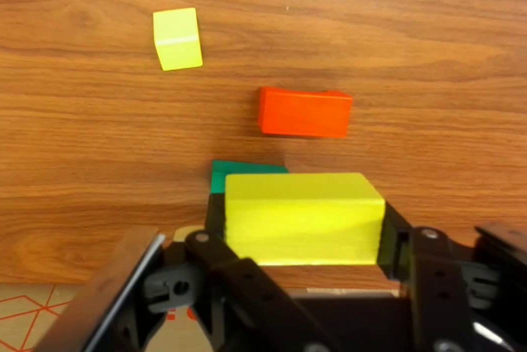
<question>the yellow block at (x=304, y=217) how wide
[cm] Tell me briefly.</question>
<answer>Edge to edge, the yellow block at (x=304, y=217) spans 3.8 cm.</answer>
